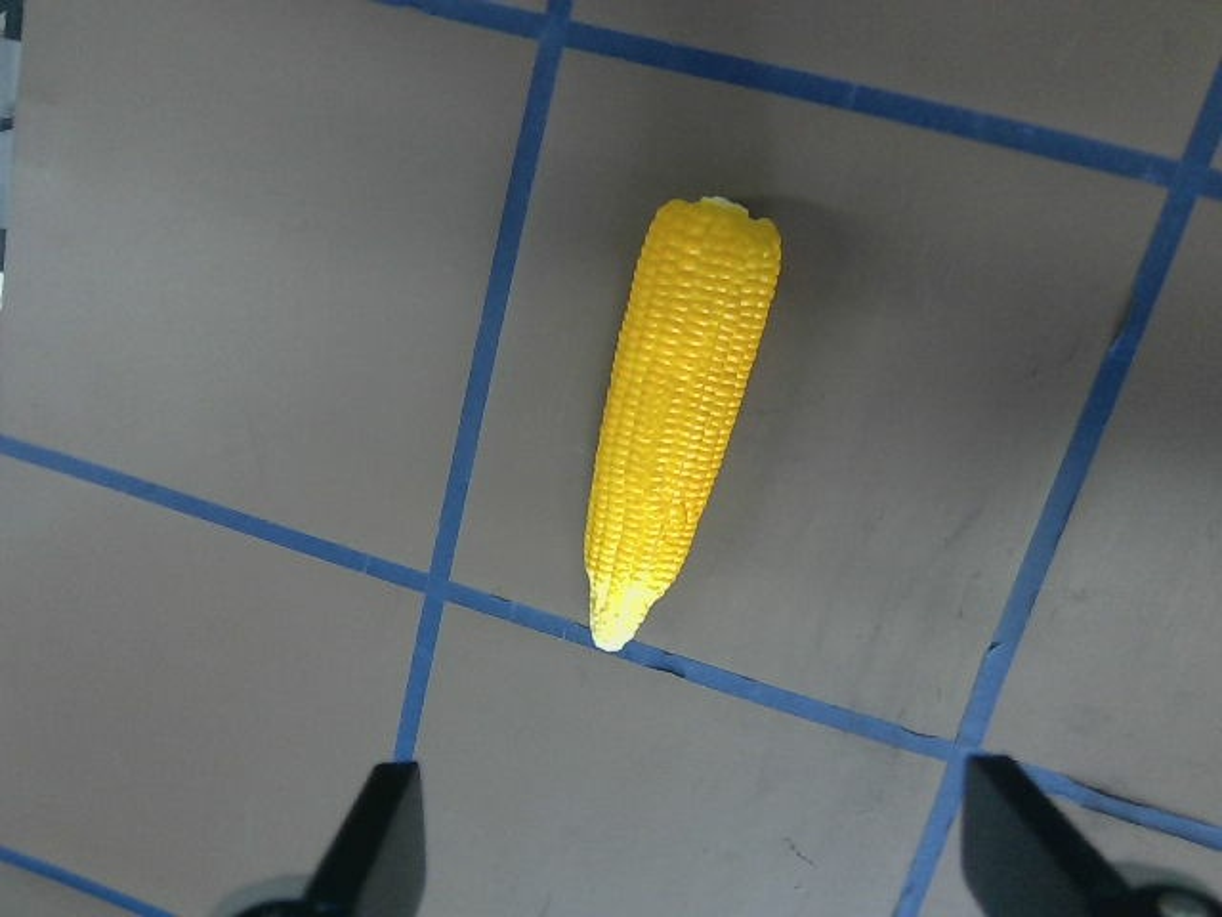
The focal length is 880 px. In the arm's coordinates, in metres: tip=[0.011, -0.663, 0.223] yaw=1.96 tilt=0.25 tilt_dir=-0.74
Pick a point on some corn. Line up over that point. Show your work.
Corn: pixel (711, 258)
Spot straight below the gripper: (763, 493)
Gap right in the picture ~ -0.016 m
Gap up in the picture ~ 0.094 m
Picture right, in the arm's axes = (cos(yaw), sin(yaw)) = (cos(1.96), sin(1.96)) = (-0.379, 0.925)
Picture up, in the arm's axes = (-sin(yaw), cos(yaw)) = (-0.925, -0.379)
Move = gap right * picture right + gap up * picture up = -0.016 * (-0.379, 0.925) + 0.094 * (-0.925, -0.379) = (-0.081, -0.050) m
Target = tip + move = (0.011, -0.663) + (-0.081, -0.050) = (-0.070, -0.713) m
Length of the move = sqrt((-0.081)**2 + (-0.050)**2) = 0.095 m
Lined up already (within 0.02 m)? 0.095 >= 0.02, so no
